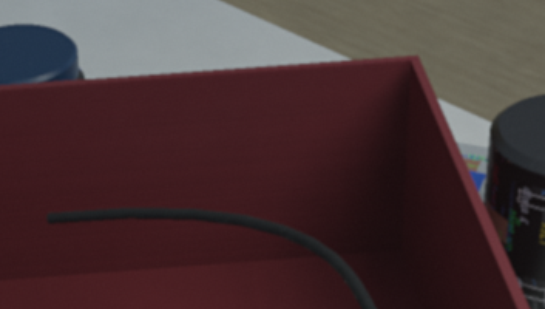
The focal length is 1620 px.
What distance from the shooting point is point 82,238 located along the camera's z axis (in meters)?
0.847

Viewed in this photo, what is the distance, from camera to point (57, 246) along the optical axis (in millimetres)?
848

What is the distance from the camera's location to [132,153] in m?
0.823

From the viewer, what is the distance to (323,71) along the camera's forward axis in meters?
0.812

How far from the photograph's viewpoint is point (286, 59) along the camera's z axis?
106.0 cm

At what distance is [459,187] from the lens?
73.2 cm

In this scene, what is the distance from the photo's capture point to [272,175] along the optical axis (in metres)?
0.842

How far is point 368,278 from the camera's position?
858mm

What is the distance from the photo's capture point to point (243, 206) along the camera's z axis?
850 millimetres
